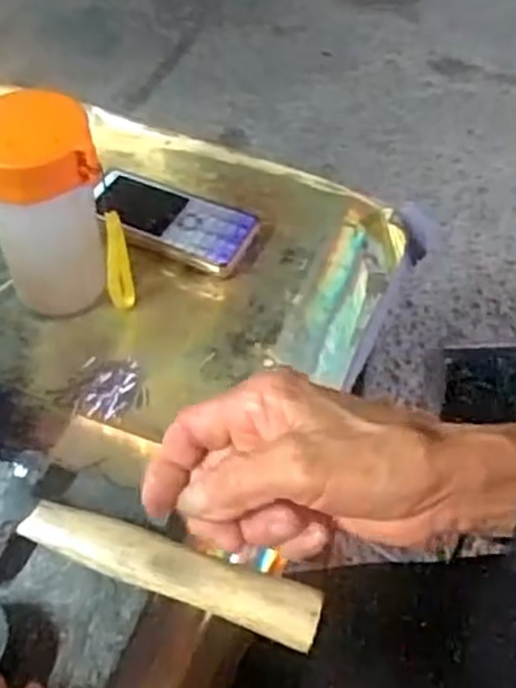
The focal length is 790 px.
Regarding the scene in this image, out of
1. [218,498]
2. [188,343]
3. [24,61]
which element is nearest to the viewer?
[218,498]

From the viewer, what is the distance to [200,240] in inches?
20.93

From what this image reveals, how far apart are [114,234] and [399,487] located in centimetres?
25.3

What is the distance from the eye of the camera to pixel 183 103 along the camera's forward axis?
5.044 ft

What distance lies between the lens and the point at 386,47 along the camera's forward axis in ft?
6.025

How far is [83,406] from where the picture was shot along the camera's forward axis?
465 millimetres

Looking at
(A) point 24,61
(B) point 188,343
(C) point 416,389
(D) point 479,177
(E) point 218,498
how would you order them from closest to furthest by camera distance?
(E) point 218,498
(B) point 188,343
(C) point 416,389
(D) point 479,177
(A) point 24,61

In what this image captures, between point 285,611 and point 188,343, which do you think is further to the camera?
point 188,343

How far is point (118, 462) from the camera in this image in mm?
441

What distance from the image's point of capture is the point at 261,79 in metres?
1.659

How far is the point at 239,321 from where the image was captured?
1.673 ft

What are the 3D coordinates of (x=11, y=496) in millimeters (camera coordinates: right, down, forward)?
(-107, 66, 342)

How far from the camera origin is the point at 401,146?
1536 millimetres

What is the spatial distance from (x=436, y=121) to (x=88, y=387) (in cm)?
133.5

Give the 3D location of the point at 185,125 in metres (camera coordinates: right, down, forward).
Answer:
(-0.143, -0.432, 1.538)

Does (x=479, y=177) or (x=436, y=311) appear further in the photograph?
(x=479, y=177)

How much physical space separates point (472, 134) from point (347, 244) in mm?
1157

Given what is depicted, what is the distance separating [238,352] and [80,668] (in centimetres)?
22.1

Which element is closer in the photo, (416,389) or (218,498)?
(218,498)

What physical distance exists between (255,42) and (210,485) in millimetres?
1604

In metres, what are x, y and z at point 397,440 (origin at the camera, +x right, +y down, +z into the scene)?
(0.049, 0.034, 0.286)

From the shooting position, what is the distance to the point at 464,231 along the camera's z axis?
139.3 cm

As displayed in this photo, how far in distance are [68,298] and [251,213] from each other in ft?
0.506
